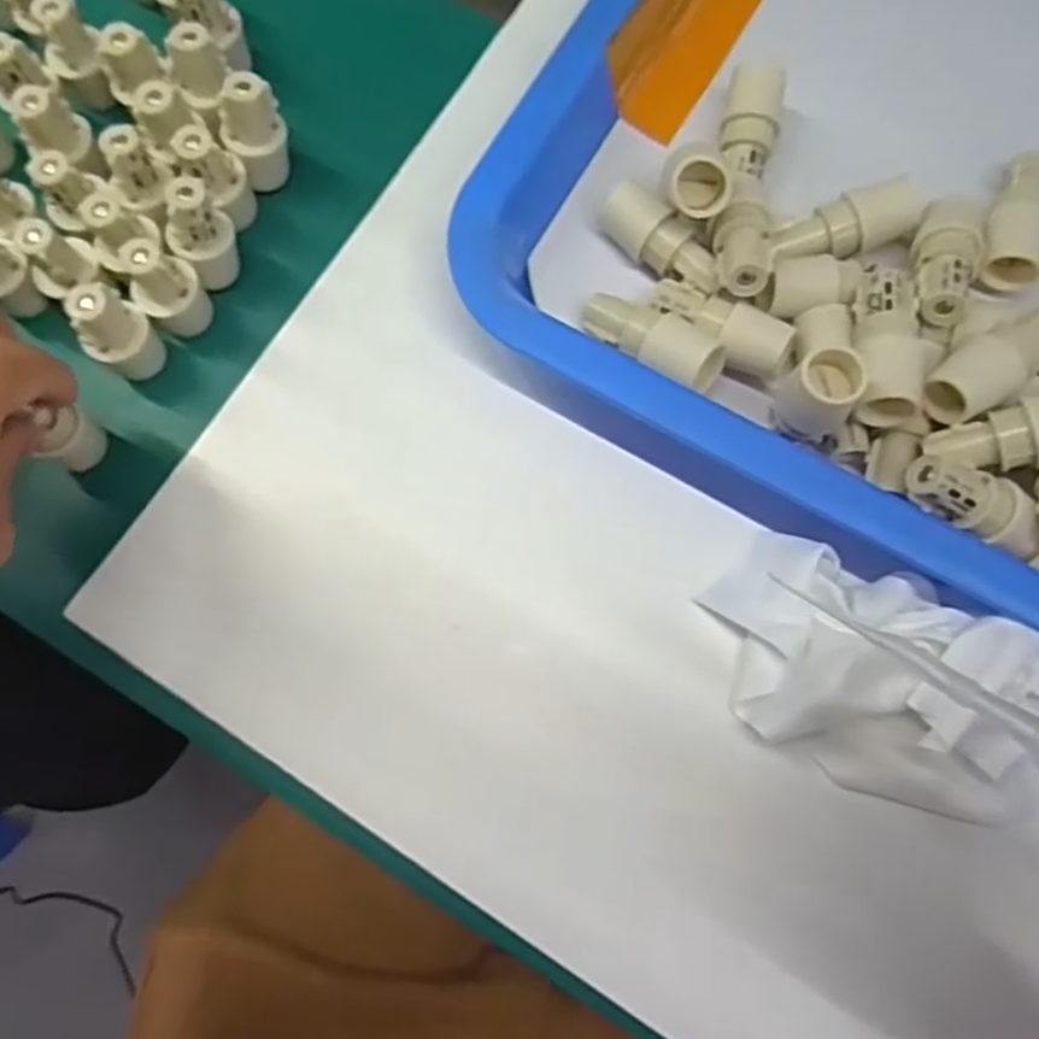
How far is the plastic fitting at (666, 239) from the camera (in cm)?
31.9
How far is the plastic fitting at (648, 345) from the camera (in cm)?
30.7
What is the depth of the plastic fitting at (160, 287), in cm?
31.5
